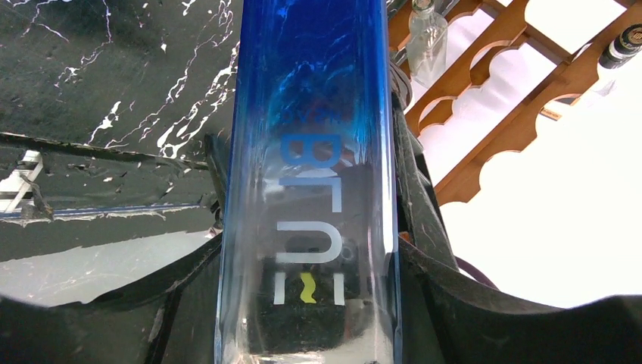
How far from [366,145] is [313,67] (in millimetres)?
35

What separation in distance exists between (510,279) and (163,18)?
0.829 metres

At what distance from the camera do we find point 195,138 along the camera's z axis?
1.137ft

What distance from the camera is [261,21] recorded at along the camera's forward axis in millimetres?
121

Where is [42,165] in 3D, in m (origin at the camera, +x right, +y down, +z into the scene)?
(-0.198, -0.014, 0.235)

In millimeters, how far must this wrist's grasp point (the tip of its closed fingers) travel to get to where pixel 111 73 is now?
179

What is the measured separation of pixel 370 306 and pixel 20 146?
24.6 cm

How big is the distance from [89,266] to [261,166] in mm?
377

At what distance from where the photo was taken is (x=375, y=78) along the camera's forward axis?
4.74 inches

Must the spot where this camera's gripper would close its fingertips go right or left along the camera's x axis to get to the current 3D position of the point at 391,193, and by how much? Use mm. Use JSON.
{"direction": "right", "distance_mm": 28}

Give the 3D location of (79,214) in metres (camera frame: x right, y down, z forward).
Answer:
(-0.218, 0.027, 0.300)

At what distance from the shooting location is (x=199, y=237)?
57.0cm

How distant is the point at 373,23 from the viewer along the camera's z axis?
12.6 cm

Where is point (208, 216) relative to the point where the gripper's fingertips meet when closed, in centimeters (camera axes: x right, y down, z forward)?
(-17.0, 3.3, 38.0)

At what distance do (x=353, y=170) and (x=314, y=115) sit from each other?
2.4cm

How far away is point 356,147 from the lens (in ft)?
0.371

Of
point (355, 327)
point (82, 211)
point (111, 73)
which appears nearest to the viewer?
point (355, 327)

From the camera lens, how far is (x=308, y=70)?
0.390 ft

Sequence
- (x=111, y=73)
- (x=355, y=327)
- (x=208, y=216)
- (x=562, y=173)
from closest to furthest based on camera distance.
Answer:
(x=355, y=327) < (x=111, y=73) < (x=208, y=216) < (x=562, y=173)

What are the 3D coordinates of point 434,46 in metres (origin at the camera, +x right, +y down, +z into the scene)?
(0.188, -0.219, 0.513)

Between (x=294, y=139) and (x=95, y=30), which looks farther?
(x=95, y=30)

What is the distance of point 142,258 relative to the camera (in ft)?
1.525

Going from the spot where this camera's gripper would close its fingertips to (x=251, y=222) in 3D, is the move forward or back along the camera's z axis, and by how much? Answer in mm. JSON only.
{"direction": "back", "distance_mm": 46}

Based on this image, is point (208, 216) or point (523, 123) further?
point (208, 216)

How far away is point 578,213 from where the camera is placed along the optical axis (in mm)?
711

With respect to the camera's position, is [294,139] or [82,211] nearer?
[294,139]

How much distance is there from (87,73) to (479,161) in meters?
0.436
